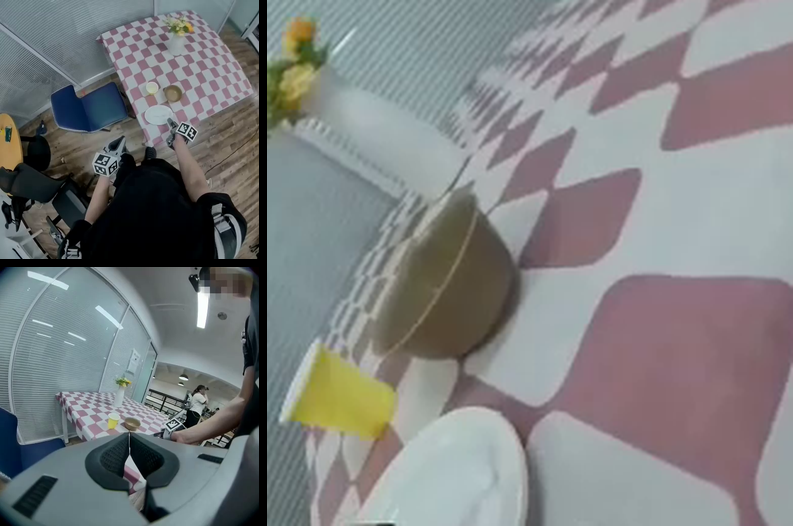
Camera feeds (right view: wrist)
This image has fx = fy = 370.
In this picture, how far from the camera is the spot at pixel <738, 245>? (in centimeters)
Somewhere near 16.3 cm.
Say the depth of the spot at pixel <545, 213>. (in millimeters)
I'd estimate 309 mm.
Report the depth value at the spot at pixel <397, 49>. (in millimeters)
It's roughly 1073 mm from the lens.
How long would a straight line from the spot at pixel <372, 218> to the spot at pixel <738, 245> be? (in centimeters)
About 102.9 cm.
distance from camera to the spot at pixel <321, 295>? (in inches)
Around 36.9 in.
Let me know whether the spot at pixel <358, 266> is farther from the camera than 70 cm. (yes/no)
yes
